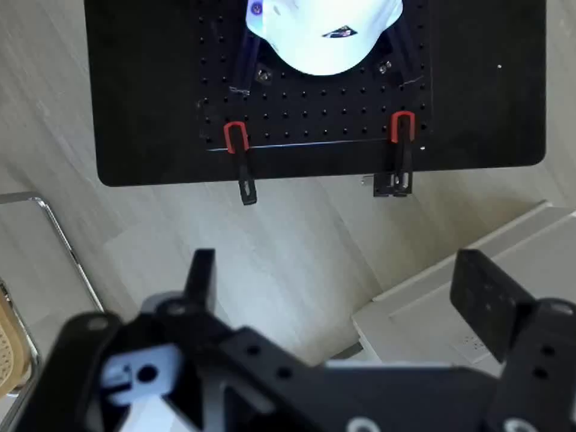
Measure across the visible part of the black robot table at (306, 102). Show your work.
Real size ≈ 60.4 cm
Endpoints: (92, 102), (545, 102)
Size in pixels = 545 - 92 = 453 px
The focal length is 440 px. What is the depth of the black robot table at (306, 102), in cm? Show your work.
Distance = focal length × real size / size in pixels = 440 × 60.4 / 453 = 58.7 cm
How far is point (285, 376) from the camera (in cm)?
8.4
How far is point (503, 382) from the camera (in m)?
0.078
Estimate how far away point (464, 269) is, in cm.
15.2
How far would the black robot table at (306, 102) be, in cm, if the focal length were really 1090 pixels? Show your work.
Distance = focal length × real size / size in pixels = 1090 × 60.4 / 453 = 145.3 cm
